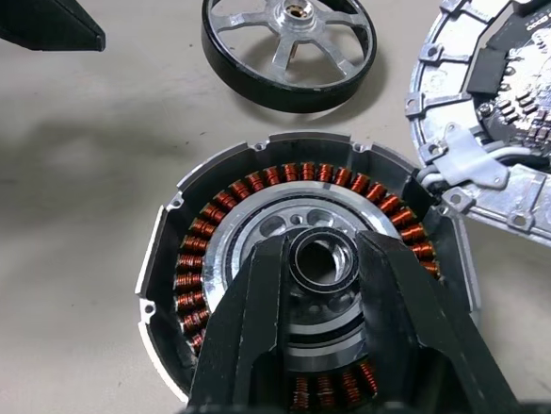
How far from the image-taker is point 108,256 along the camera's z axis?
0.135 metres

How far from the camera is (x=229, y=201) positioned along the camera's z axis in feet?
0.397

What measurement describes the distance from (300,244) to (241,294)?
3.2 cm

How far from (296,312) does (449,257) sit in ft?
0.155

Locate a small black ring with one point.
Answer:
[300, 276]

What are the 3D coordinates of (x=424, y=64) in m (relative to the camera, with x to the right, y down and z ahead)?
(0.048, -0.046, 0.119)

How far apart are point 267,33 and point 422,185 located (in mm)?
123

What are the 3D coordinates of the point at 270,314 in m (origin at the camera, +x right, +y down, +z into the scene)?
(-0.001, 0.019, 0.067)

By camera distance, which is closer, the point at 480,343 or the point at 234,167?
the point at 480,343

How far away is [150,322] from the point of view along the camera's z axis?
3.83 inches

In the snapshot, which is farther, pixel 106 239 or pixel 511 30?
pixel 106 239

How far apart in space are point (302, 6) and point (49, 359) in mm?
173

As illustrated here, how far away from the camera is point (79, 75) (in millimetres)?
192

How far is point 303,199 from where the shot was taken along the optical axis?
0.387 ft

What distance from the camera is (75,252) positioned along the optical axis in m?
0.137

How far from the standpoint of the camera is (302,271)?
3.99 inches

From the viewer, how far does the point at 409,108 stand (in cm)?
11.8

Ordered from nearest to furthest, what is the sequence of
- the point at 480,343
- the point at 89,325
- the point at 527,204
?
1. the point at 480,343
2. the point at 527,204
3. the point at 89,325
